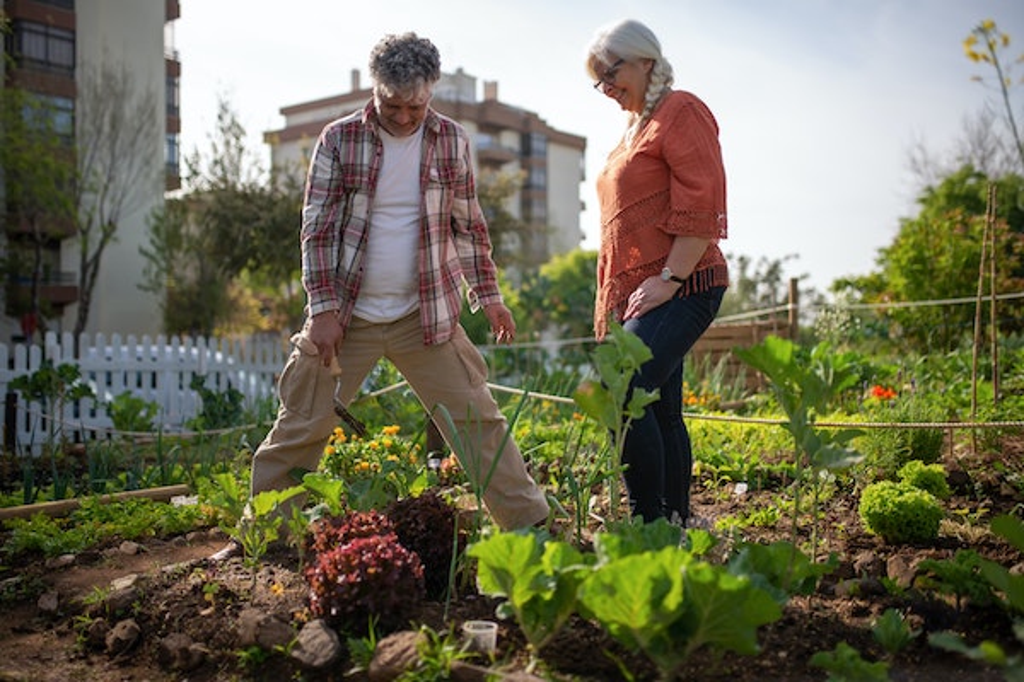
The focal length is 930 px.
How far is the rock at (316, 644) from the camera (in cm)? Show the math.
Edge pixels: (298, 632), (336, 663)
Physical size ≈ 9.8 cm
Size in pixels = √((336 − 298)² + (663 − 632)²) = 49 px
Depth = focal length × physical size ÷ size in pixels = 930 × 9.8 ÷ 49 = 186.0 cm
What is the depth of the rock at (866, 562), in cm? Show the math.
Edge pixels: (852, 566), (884, 566)
Physical size ≈ 8.3 cm
Size in pixels = 884 − 852 = 32 px
Depth = focal length × physical size ÷ size in pixels = 930 × 8.3 ÷ 32 = 241.2 cm
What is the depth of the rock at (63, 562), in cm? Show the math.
Edge pixels: (45, 566), (77, 555)
Physical size ≈ 10.6 cm
Size in pixels = √((77 − 45)² + (566 − 555)²) = 34 px
Depth = focal length × physical size ÷ size in pixels = 930 × 10.6 ÷ 34 = 289.9 cm
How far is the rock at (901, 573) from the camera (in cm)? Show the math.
Edge pixels: (899, 554), (900, 586)
Physical size ≈ 7.8 cm
Size in pixels = √((900 − 899)² + (586 − 554)²) = 32 px
Depth = focal length × physical size ÷ size in pixels = 930 × 7.8 ÷ 32 = 226.7 cm
